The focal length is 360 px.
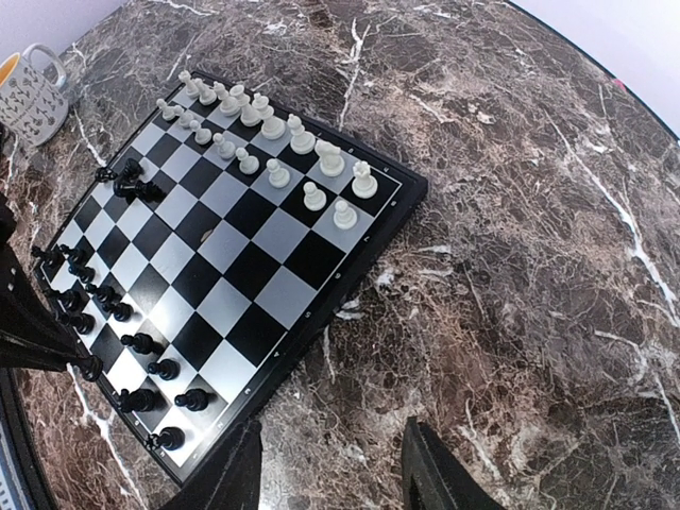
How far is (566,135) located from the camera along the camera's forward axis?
0.258 m

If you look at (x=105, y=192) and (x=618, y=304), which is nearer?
(x=618, y=304)

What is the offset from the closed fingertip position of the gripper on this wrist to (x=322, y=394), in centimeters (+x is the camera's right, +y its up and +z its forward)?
(-0.5, -4.0, 13.7)

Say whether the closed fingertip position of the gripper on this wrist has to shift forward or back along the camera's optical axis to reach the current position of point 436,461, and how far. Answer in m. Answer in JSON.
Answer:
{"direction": "back", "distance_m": 0.022}

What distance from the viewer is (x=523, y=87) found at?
282 millimetres

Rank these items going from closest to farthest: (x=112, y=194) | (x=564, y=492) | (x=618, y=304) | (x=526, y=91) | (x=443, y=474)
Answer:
(x=443, y=474) < (x=564, y=492) < (x=618, y=304) < (x=526, y=91) < (x=112, y=194)

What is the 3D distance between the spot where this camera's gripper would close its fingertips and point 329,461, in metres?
0.147

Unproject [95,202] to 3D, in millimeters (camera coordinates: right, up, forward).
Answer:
(-233, 53, 307)

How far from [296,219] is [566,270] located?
0.656 ft

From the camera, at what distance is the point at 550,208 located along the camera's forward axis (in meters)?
0.242

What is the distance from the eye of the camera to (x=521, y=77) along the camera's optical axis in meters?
0.286

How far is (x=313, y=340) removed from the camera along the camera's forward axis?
237 millimetres

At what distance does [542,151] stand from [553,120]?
0.131ft

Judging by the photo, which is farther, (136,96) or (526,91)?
(136,96)

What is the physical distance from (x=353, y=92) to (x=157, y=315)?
0.252 meters

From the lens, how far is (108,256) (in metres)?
0.280

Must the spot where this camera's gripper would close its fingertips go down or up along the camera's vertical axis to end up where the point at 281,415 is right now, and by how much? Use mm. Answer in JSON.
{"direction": "down", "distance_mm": 57}

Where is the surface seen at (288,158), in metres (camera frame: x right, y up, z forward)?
(-0.032, 0.075, 0.276)

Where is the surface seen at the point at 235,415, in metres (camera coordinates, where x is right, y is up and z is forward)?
(-0.062, -0.105, 0.219)

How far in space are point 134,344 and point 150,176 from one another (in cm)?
15.2

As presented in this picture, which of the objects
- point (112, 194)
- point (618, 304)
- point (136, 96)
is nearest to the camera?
point (618, 304)

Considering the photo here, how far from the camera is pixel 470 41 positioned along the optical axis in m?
0.310

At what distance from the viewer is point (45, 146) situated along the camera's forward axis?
1.296ft

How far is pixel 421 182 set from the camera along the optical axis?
0.251 metres

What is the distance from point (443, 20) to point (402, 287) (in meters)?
0.298

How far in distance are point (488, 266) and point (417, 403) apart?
0.105 m

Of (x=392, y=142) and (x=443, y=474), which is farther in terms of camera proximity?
(x=392, y=142)
